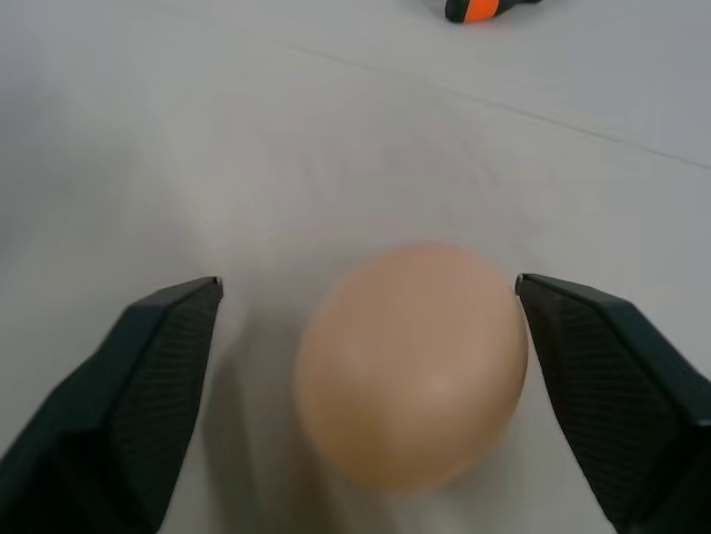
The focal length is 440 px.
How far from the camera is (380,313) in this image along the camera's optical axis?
3.29 inches

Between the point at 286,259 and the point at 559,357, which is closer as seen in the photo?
the point at 559,357

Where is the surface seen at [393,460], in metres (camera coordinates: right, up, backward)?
(0.007, -0.032, -0.072)

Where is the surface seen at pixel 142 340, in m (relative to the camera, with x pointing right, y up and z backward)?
(-0.031, -0.011, -0.065)

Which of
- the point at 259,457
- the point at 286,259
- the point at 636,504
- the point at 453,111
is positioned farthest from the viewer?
the point at 453,111

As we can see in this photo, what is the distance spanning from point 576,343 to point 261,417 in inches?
2.62

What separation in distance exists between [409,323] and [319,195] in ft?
0.27

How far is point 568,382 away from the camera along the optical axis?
0.252 ft

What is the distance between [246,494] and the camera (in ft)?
0.29

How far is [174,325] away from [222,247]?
6.1 cm

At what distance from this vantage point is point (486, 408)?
0.254 ft

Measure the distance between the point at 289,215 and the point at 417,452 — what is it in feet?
0.30

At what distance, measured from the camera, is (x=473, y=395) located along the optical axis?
0.08m

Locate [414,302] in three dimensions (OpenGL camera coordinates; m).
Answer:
(0.012, -0.007, -0.083)

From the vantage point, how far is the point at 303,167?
0.529ft

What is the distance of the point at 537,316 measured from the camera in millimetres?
88

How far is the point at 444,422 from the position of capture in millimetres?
74

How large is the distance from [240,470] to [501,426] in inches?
2.13

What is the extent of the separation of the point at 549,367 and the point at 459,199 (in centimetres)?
8.5

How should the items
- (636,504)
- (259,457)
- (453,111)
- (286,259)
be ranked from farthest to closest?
(453,111), (286,259), (259,457), (636,504)

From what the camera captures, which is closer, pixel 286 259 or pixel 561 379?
pixel 561 379

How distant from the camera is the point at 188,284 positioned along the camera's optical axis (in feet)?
0.30

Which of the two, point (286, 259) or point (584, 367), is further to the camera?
point (286, 259)
